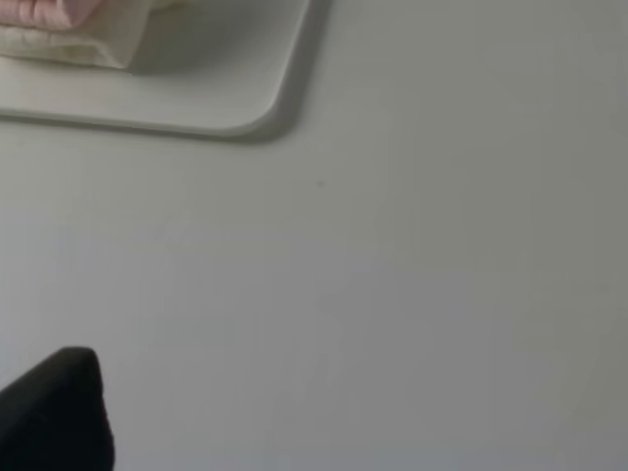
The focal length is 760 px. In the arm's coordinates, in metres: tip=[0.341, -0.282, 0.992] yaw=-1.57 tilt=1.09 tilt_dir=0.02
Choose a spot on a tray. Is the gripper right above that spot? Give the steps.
Tray: pixel (209, 72)
Going straight down, the gripper lands: below the image
Error right in the image ≈ -0.111 m
Error up in the image ≈ 0.344 m
Image right, in the arm's axes = (cos(yaw), sin(yaw)) = (cos(-1.57), sin(-1.57)) = (0.001, -1.000)
Image up, in the arm's axes = (-sin(yaw), cos(yaw)) = (1.000, 0.001)
Move = error right × image right + error up × image up = -0.111 × (0.001, -1.000) + 0.344 × (1.000, 0.001) = (0.344, 0.111) m
Goal = tip + move = (0.341, -0.282) + (0.344, 0.111) = (0.685, -0.171) m
Distance to move = √(0.344² + 0.111²) = 0.361 m
Lined up (within 0.02 m)? 0.361 ≥ 0.02, so no
